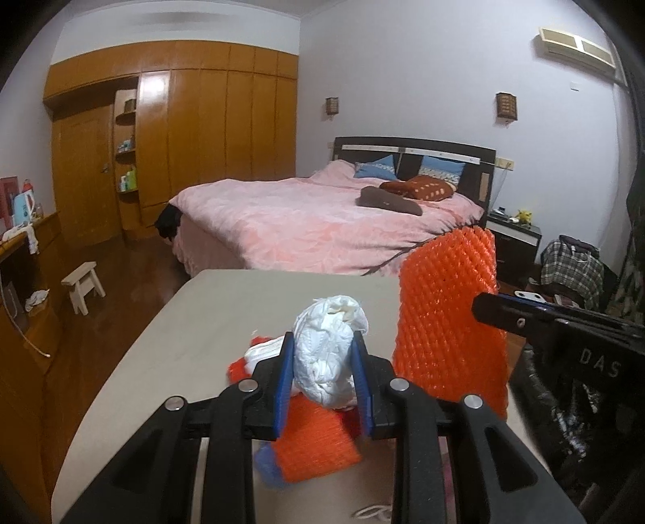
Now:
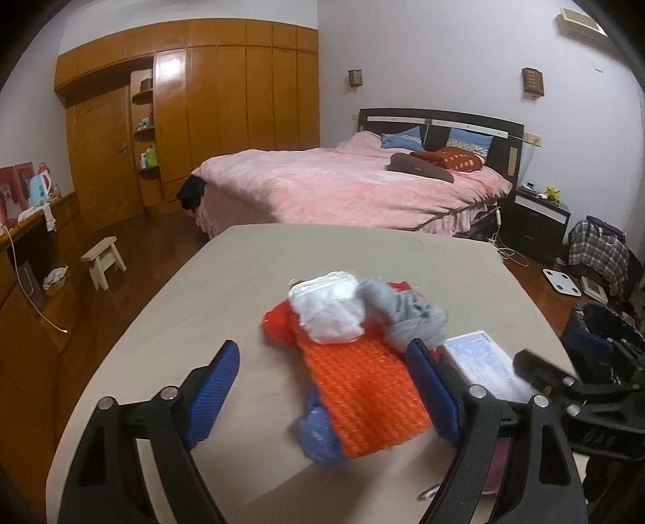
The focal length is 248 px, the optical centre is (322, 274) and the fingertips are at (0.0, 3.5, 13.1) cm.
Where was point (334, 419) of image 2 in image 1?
[276, 455]
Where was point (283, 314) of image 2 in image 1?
[242, 368]
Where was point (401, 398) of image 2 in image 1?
[329, 441]
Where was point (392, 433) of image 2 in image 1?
[319, 467]
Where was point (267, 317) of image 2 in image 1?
[231, 368]
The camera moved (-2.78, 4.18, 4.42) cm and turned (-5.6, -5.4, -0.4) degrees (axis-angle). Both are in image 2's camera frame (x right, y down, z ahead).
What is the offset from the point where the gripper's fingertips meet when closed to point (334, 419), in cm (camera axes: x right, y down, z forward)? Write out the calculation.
Match in image 1: (276, 455)
Lens distortion: too large to triangulate
Depth by eye ≈ 12.4 cm
Right of the camera ≈ 0.7 cm
Down from the camera ≈ 8.3 cm
From the fingertips = (right, down, depth) − fingertips = (0.7, 8.3, 12.4) − (0.0, 3.5, 13.1) = (0.7, 4.8, -0.7) cm
Would the fingertips close on that exact spot? no
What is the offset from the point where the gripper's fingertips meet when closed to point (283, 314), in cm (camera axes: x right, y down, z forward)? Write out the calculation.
Match in image 1: (242, 368)
Lens distortion: too large to triangulate
Depth by eye ≈ 21.9 cm
Right of the camera = (x − centre x) × depth ÷ focal length = (283 − 322) × 21.9 ÷ 248 = -3.4 cm
Down from the camera = (y − centre y) × depth ÷ focal length = (314 − 274) × 21.9 ÷ 248 = 3.5 cm
From the fingertips = (right, down, depth) − fingertips = (-3.4, 3.5, 21.9) − (0.0, 3.5, 13.1) = (-3.4, 0.0, 8.8) cm
Would the fingertips close on that exact spot? no
